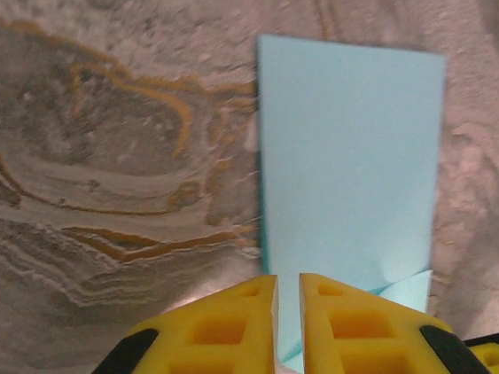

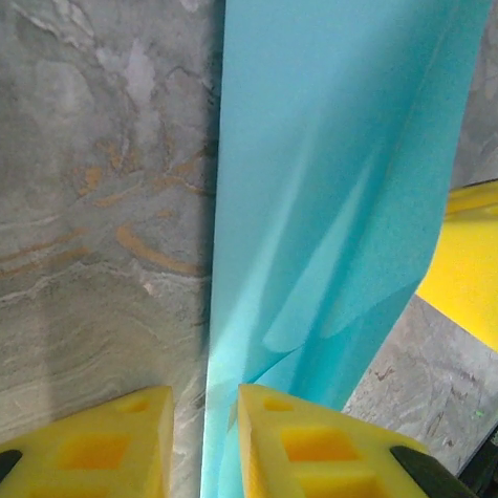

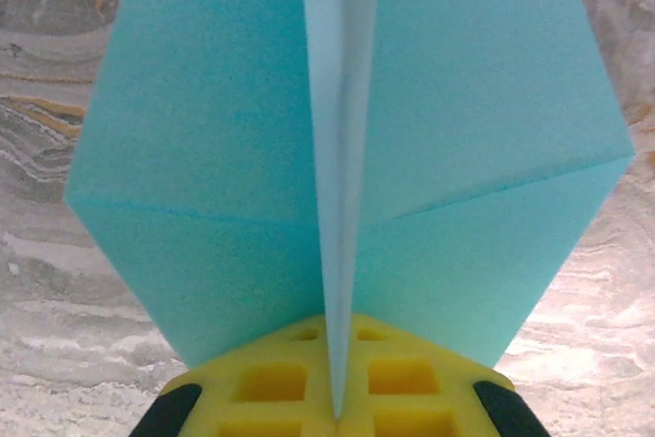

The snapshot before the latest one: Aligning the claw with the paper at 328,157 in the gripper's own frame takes 0.032 meters to the right and 0.048 meters up.
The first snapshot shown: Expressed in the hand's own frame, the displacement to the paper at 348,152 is 0.023 meters to the right, 0.019 meters up and 0.049 meters forward.
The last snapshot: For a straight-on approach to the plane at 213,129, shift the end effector 0.017 meters to the left and 0.052 meters up.
